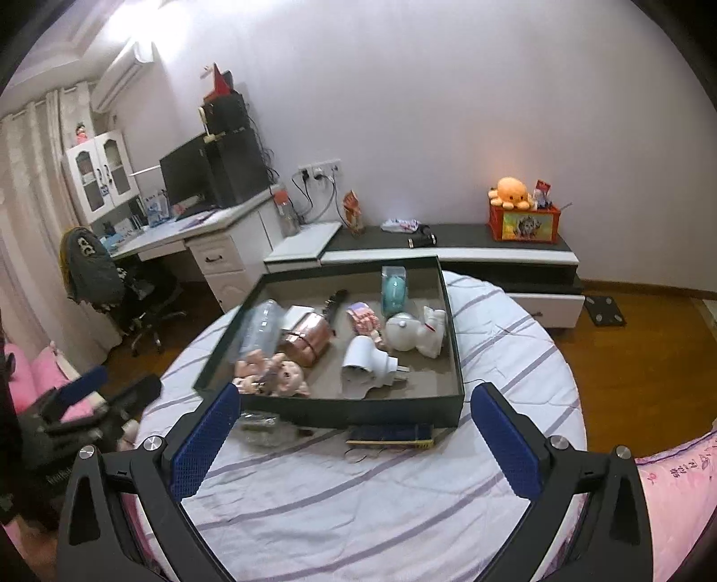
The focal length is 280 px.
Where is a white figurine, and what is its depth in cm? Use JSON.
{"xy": [429, 340], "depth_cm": 28.3}
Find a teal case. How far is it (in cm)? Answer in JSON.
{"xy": [395, 287], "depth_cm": 35.3}
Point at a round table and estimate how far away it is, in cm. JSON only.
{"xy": [359, 502], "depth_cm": 19.1}
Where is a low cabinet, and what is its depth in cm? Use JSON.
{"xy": [493, 255], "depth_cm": 101.0}
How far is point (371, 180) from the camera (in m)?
1.304
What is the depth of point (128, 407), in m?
0.104
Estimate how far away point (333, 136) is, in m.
1.196
